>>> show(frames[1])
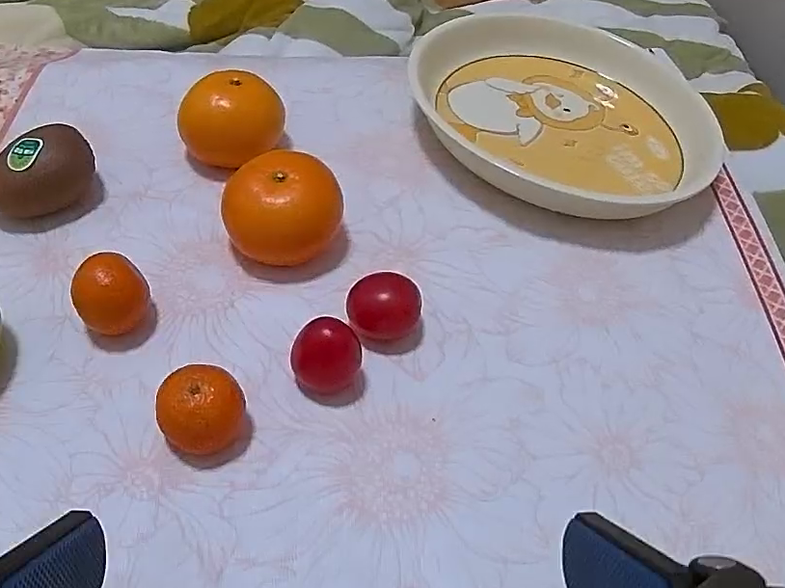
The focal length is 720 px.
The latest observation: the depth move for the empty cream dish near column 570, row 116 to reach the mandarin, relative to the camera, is closer
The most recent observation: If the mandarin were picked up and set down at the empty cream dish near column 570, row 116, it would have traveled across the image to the right.
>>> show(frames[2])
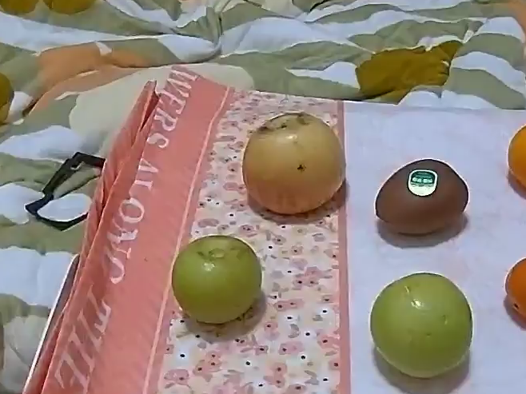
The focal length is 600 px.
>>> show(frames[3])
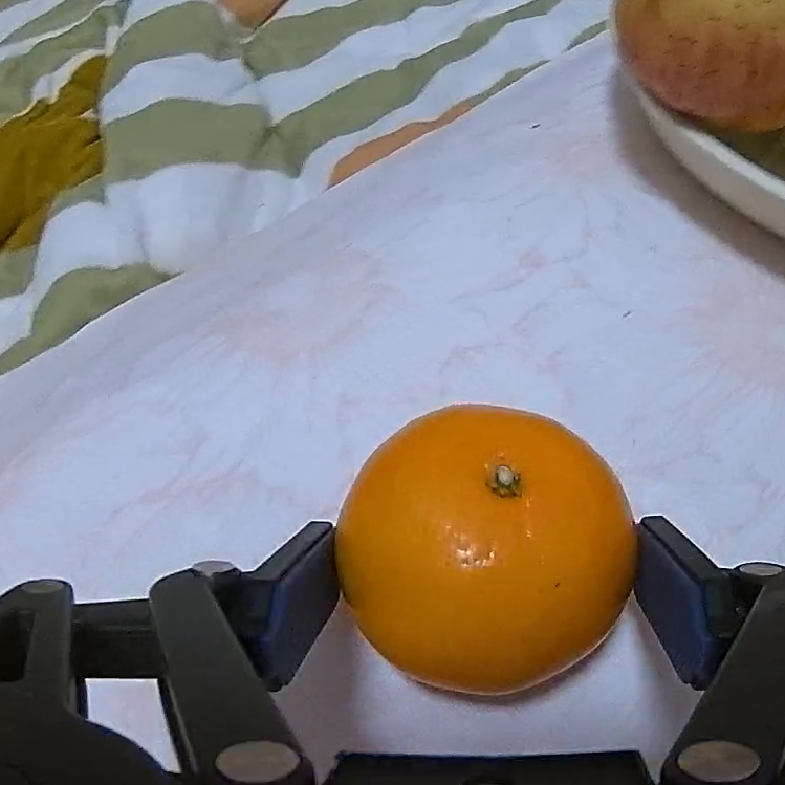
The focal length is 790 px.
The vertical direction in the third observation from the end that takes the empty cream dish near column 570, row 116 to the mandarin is down.
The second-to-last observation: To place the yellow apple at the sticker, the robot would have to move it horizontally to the right in the image.
